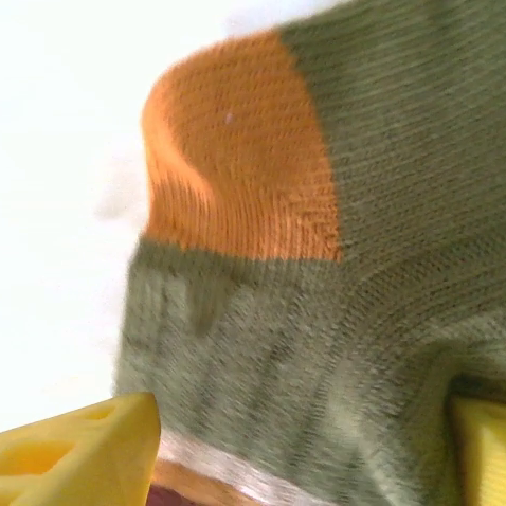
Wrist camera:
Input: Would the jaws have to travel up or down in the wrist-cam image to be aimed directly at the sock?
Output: up
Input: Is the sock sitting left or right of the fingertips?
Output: right
